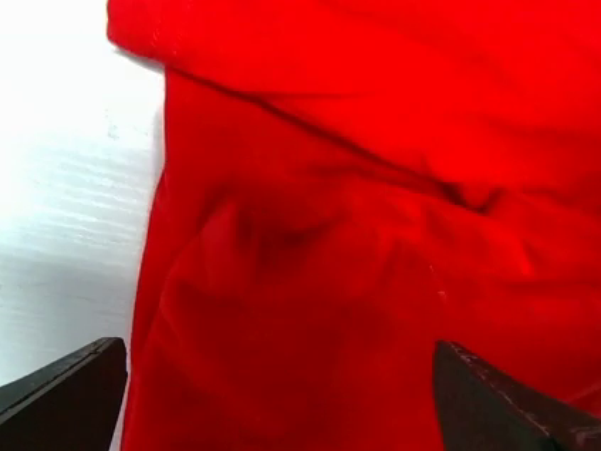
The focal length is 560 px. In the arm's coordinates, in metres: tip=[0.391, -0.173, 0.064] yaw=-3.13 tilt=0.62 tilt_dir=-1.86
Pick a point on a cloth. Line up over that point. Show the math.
Cloth: pixel (421, 157)
Spot straight below the gripper: (253, 299)
Offset right in the picture ≈ 0.057 m
Offset up in the picture ≈ 0.047 m
Picture right, in the arm's axes = (cos(yaw), sin(yaw)) = (cos(-3.13), sin(-3.13)) = (-1.000, -0.012)
Picture up, in the arm's axes = (-sin(yaw), cos(yaw)) = (0.012, -1.000)
Move = offset right * picture right + offset up * picture up = 0.057 * (-1.000, -0.012) + 0.047 * (0.012, -1.000) = (-0.056, -0.048) m
New position = tip + move = (0.391, -0.173) + (-0.056, -0.048) = (0.335, -0.221) m
Distance to move = sqrt((-0.056)^2 + (-0.048)^2) = 0.074 m
Lined up to begin with (within 0.02 m)? 0.074 >= 0.02, so no
